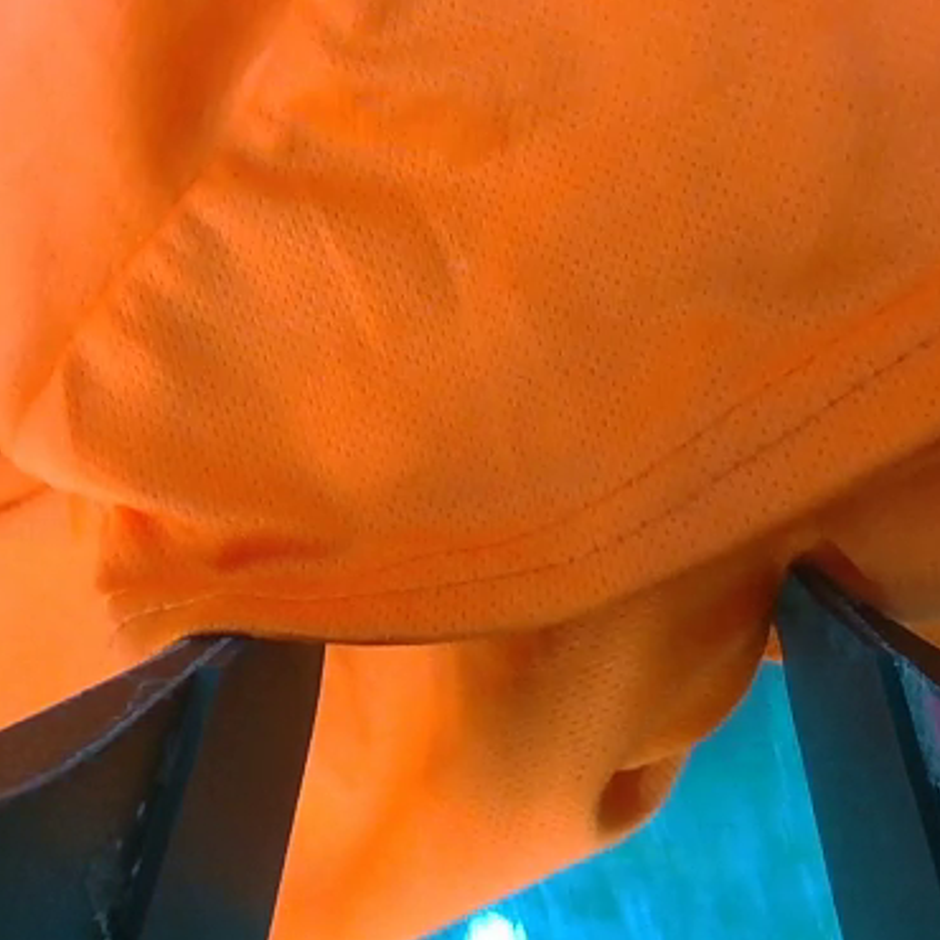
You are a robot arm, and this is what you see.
how far do the fingers have to go forward to get to the orange cloth at (486, 252)
Tell me briefly. -> Still 2.2 cm.
